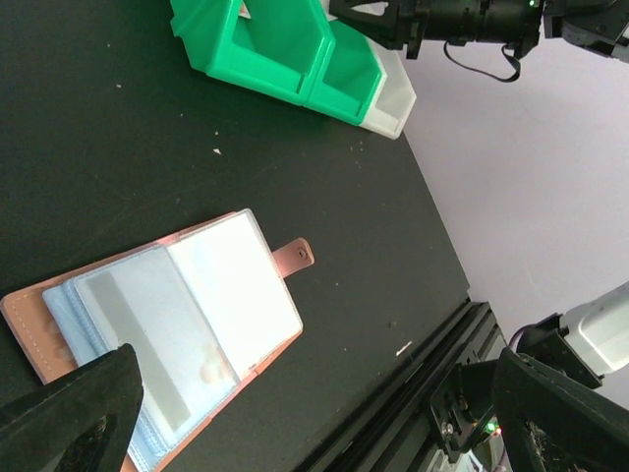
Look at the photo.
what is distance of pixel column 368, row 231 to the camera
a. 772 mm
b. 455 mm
b
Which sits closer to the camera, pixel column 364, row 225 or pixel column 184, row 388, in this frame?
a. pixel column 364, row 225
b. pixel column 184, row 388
b
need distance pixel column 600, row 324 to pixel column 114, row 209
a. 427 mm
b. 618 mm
a
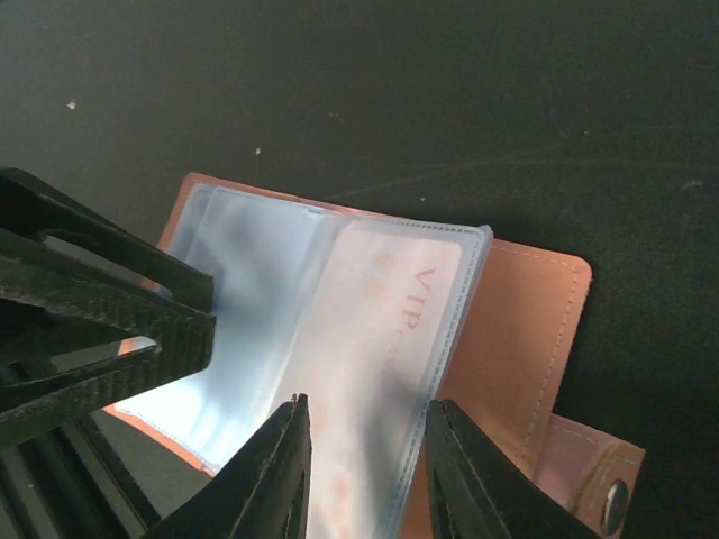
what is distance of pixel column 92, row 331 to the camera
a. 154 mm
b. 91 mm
a
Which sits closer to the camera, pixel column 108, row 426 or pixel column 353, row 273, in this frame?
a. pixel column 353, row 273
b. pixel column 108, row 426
a
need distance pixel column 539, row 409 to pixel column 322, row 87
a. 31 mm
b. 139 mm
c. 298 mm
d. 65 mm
b
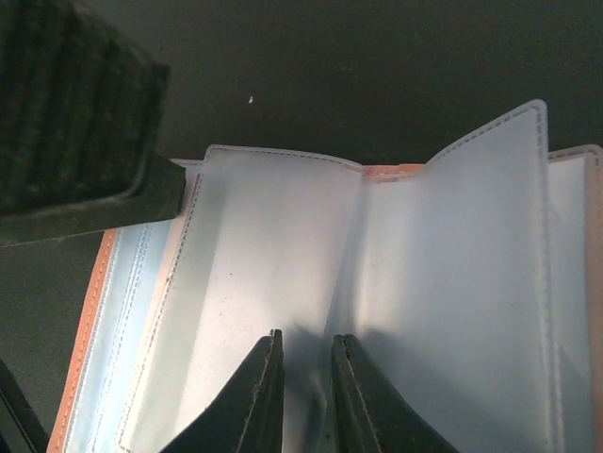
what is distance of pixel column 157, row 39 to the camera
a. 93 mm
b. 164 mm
b
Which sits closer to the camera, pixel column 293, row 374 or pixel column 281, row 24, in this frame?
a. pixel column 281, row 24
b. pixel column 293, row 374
b
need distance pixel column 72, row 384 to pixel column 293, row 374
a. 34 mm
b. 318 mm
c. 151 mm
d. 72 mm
d
